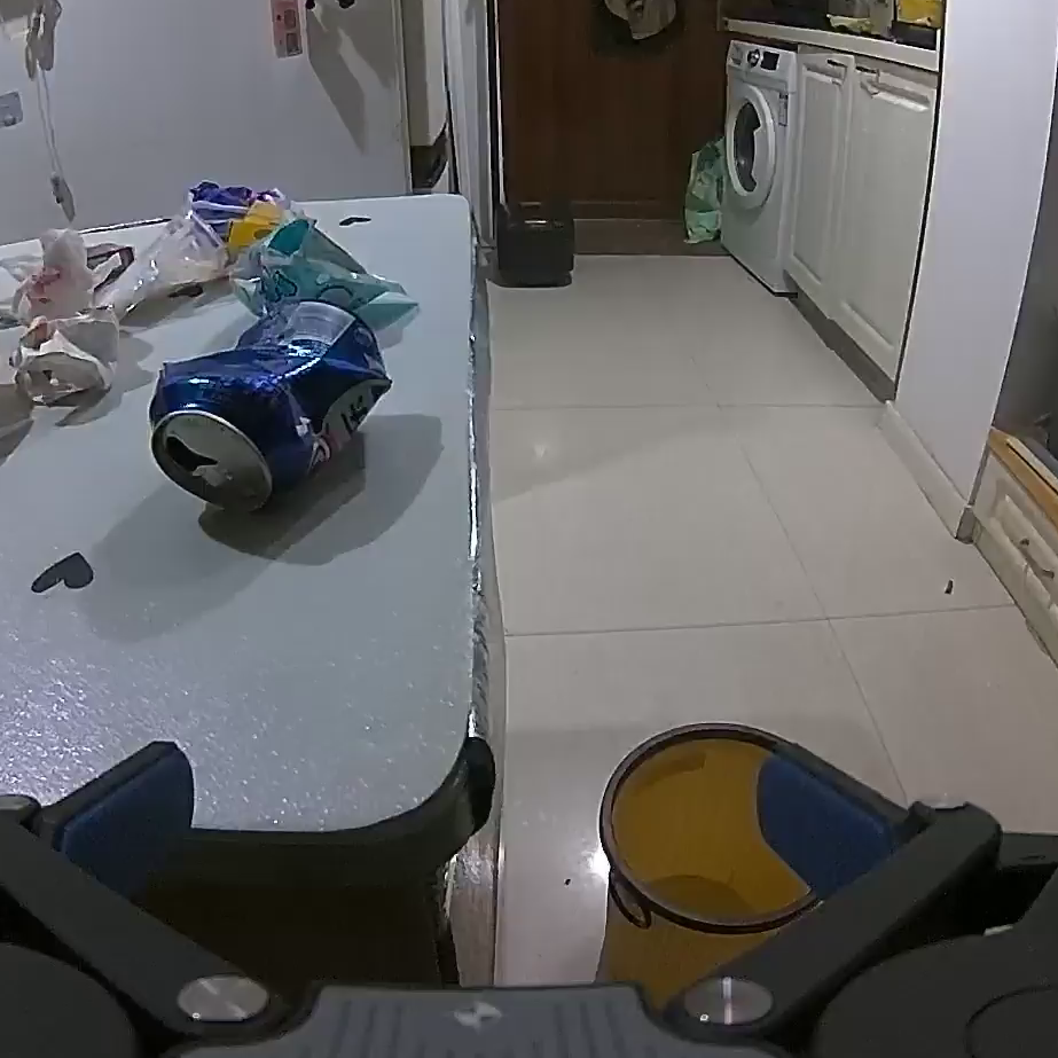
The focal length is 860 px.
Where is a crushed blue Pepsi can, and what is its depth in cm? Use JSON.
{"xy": [244, 421], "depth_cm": 30.3}
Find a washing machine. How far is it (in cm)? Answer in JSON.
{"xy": [760, 73], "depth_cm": 238.5}
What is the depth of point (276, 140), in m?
1.20
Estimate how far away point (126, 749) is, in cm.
23.7
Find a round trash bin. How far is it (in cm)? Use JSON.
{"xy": [728, 829], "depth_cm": 92.2}
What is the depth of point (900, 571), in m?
1.47
